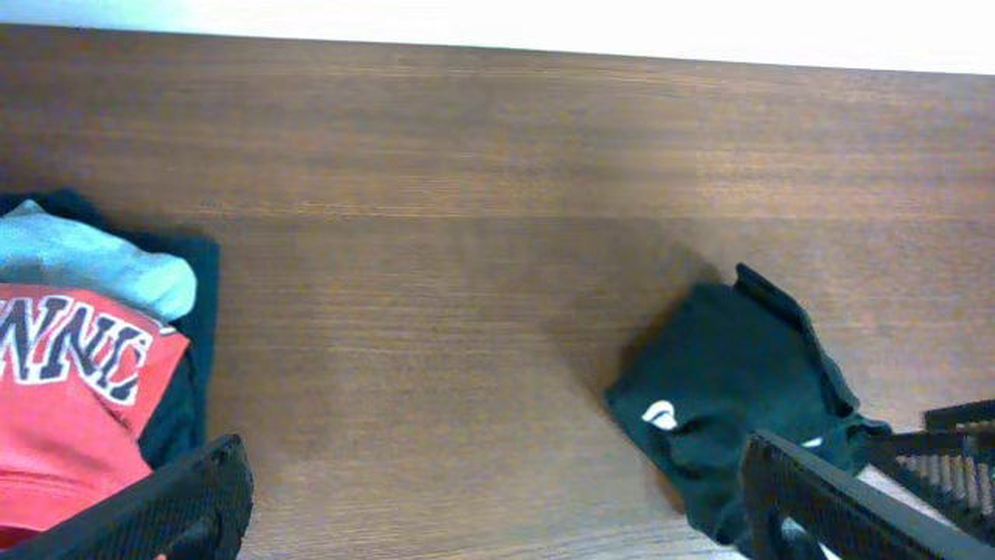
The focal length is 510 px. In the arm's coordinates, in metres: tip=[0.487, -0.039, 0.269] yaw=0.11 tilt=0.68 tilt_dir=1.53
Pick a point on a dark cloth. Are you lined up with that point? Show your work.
Dark cloth: pixel (734, 364)
Where the gripper would land, going straight down: (448, 409)
Offset right in the picture ≈ 0.192 m
Offset up in the picture ≈ 0.032 m
Picture right, in the arm's axes = (cos(yaw), sin(yaw)) = (cos(0.11), sin(0.11)) = (0.994, 0.110)
Picture up, in the arm's axes = (-sin(yaw), cos(yaw)) = (-0.110, 0.994)
Move = offset right × picture right + offset up × picture up = 0.192 × (0.994, 0.110) + 0.032 × (-0.110, 0.994) = (0.187, 0.053) m
New position = tip + move = (0.487, -0.039) + (0.187, 0.053) = (0.674, 0.014) m
Distance to move = √(0.187² + 0.053²) = 0.194 m
Lined up (within 0.02 m)? 0.194 ≥ 0.02, so no
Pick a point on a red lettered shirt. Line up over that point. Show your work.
Red lettered shirt: pixel (90, 355)
Where the gripper would land, going straight down: (448, 409)
Offset right in the picture ≈ -0.178 m
Offset up in the picture ≈ 0.028 m
Picture right, in the arm's axes = (cos(yaw), sin(yaw)) = (cos(0.11), sin(0.11)) = (0.994, 0.110)
Picture up, in the arm's axes = (-sin(yaw), cos(yaw)) = (-0.110, 0.994)
Move = offset right × picture right + offset up × picture up = -0.178 × (0.994, 0.110) + 0.028 × (-0.110, 0.994) = (-0.180, 0.008) m
New position = tip + move = (0.487, -0.039) + (-0.180, 0.008) = (0.307, -0.031) m
Distance to move = √((-0.180)² + 0.008²) = 0.180 m
Lined up before the move (within 0.02 m)? 0.180 ≥ 0.02, so no
